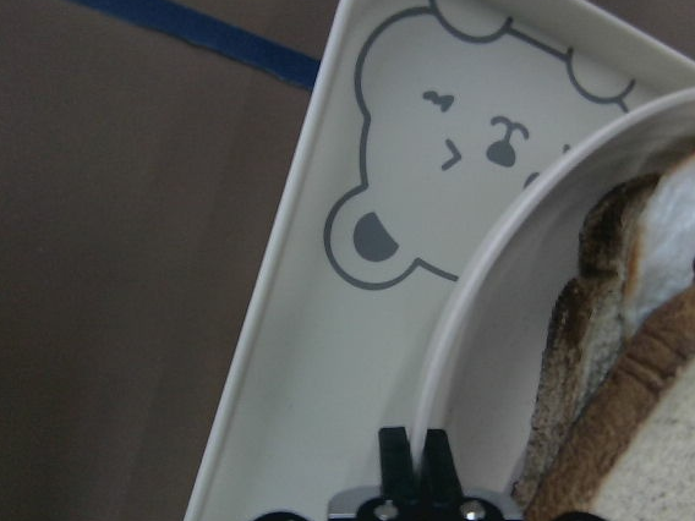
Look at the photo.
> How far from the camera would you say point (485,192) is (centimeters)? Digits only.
19.9
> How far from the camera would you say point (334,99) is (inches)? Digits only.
6.9
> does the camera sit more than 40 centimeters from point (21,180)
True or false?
false
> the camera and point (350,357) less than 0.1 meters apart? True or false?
false
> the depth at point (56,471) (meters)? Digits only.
0.178
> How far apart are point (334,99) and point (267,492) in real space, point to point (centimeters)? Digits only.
13.4
